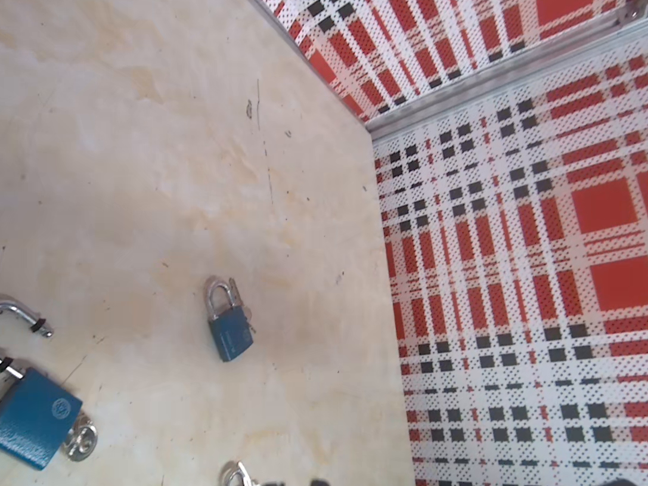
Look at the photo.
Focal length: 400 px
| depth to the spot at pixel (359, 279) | 62.2 cm |
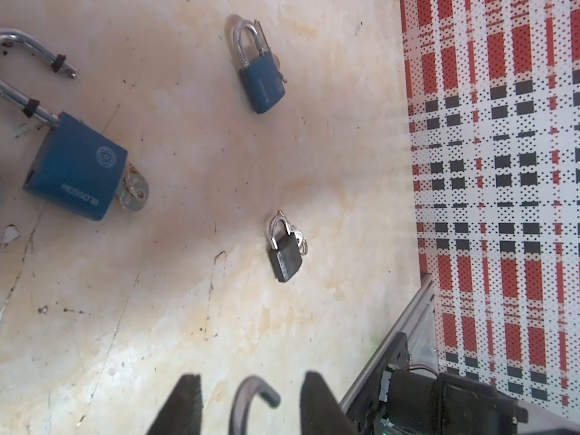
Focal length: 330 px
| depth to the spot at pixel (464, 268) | 69.7 cm |
